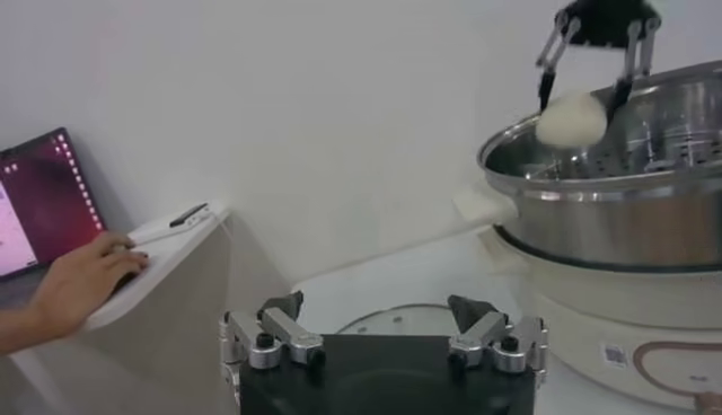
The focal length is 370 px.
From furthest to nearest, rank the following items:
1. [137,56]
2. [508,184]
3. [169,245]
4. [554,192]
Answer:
[137,56], [169,245], [508,184], [554,192]

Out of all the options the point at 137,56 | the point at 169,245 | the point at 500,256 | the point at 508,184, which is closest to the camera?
the point at 508,184

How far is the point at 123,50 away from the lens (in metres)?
0.66

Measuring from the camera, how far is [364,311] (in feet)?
1.99

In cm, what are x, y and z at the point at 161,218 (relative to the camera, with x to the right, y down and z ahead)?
(-40.8, 1.9, 74.9)

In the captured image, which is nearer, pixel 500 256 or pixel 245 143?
pixel 500 256

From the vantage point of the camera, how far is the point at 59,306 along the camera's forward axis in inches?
16.00

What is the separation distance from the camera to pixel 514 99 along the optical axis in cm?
63.5

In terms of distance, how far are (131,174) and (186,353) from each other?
444 millimetres

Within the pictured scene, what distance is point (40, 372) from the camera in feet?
3.12

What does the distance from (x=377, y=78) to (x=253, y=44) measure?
222mm

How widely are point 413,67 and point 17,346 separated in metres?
0.64

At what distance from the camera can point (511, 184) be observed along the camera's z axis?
31.6cm

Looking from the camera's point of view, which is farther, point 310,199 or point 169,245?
point 310,199

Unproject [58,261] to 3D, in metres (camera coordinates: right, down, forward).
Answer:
(-0.365, 0.062, 0.440)

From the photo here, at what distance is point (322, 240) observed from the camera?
29.79 inches

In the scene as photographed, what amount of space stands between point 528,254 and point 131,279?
0.49 m

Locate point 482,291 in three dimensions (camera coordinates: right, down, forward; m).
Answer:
(0.175, 0.121, 0.542)

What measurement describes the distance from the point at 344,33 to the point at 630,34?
41.6cm

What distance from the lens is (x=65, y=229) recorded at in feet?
2.41

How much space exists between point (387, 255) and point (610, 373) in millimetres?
451

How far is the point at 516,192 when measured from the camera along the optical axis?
316 millimetres

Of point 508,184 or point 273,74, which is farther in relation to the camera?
point 273,74
